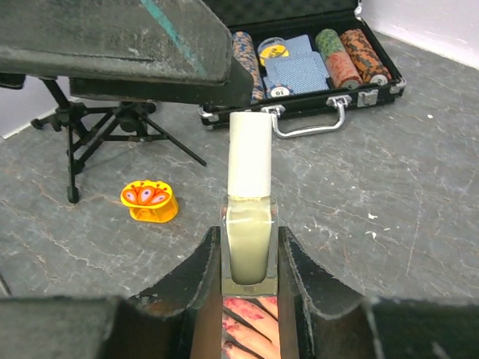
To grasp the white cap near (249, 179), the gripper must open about 1.5 centimetres.
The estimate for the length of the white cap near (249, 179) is 3.0 centimetres.
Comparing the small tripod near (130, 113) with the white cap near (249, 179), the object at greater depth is the small tripod.
